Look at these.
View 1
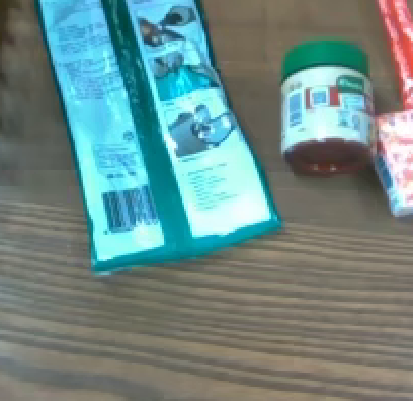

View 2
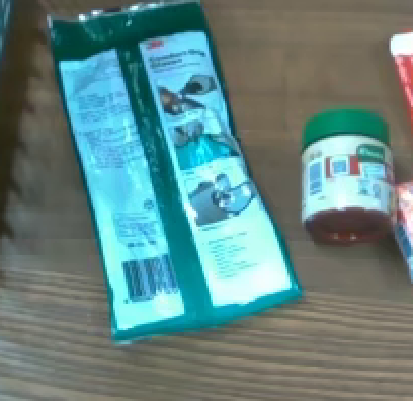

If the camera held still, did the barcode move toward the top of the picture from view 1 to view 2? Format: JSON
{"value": "no"}
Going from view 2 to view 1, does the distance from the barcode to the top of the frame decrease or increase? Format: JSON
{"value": "decrease"}
